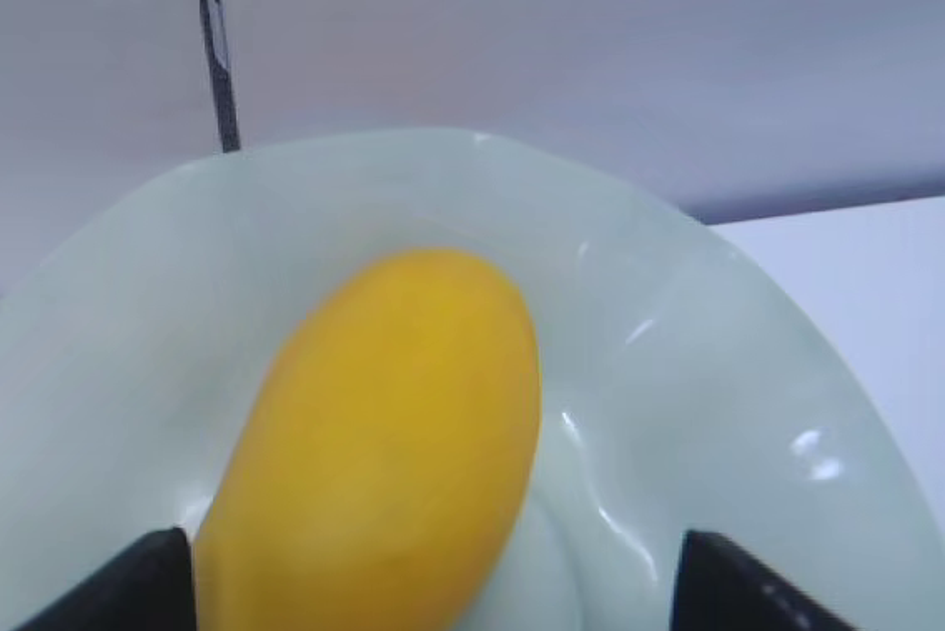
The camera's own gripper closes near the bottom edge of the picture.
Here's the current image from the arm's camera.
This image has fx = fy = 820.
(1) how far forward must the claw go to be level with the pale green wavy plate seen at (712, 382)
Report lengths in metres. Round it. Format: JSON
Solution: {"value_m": 0.08}
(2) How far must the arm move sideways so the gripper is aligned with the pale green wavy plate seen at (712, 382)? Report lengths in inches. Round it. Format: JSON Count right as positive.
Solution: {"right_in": 3}
